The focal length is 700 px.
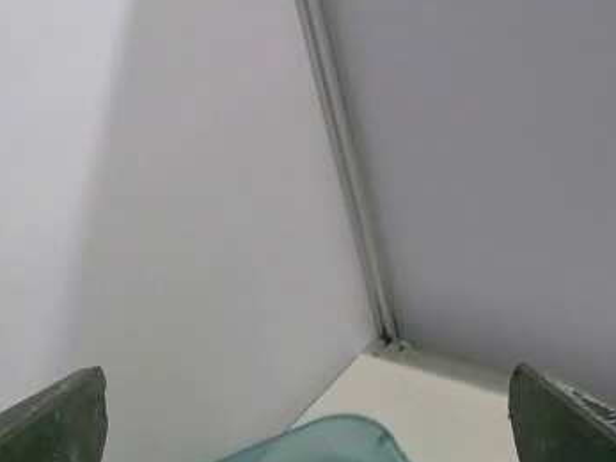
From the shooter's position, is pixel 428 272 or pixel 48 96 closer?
pixel 48 96

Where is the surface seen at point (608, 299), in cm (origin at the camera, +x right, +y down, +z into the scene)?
(38.3, 8.8, 87.4)

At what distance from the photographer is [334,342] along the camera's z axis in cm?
109.7

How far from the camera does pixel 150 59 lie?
0.784 m

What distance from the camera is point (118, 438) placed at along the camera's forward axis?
0.812 metres

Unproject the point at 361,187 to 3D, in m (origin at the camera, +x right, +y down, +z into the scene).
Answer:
(0.080, -0.063, 1.052)

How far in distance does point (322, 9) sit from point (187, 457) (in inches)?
24.26

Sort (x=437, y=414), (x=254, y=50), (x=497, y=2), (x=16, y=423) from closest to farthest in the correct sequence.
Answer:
(x=16, y=423) < (x=497, y=2) < (x=254, y=50) < (x=437, y=414)

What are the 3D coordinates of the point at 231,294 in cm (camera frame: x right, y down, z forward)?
(-10.1, 8.5, 92.1)

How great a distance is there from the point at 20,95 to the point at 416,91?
478 mm

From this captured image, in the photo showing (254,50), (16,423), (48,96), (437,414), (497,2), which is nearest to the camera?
(16,423)

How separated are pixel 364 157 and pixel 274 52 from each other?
0.674 feet

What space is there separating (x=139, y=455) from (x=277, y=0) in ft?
1.959

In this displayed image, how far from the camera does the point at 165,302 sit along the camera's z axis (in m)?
0.842

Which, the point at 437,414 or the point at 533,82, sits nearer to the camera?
the point at 533,82

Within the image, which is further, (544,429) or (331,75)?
(331,75)

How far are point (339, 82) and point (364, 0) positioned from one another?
125mm

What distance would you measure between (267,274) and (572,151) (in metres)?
0.423

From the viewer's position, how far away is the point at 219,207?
886mm

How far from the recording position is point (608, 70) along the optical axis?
2.425ft

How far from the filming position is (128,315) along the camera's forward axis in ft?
2.640

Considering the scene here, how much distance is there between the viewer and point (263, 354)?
0.982 meters

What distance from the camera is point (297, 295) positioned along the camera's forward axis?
1.018 meters
